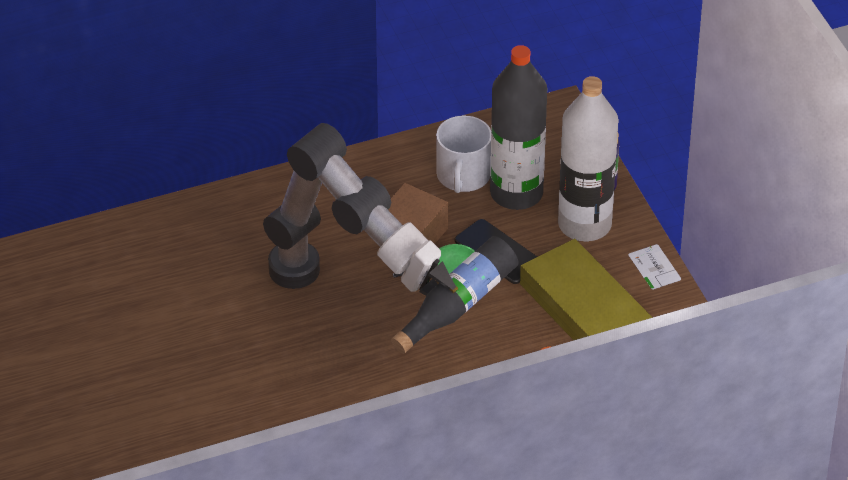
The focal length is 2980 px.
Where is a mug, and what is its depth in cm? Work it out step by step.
Position in the image: (463, 153)
Edge pixels: (464, 116), (464, 191)
Apparent size = 191 - 116 = 75 px
Real size: about 12.5 cm
Distance = focal length * real size / apparent size = 2980 * 12.5 / 75 = 496.7 cm
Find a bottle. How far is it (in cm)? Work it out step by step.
Position in the image: (467, 293)
Edge pixels: (396, 347), (509, 246)
Apparent size = sqrt((509 - 396)^2 + (347 - 246)^2) = 152 px
Real size: about 23.8 cm
Distance = focal length * real size / apparent size = 2980 * 23.8 / 152 = 466.6 cm
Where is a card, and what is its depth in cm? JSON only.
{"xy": [654, 266], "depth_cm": 480.1}
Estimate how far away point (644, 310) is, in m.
4.673
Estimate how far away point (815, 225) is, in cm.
486.5
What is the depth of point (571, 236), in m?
4.843
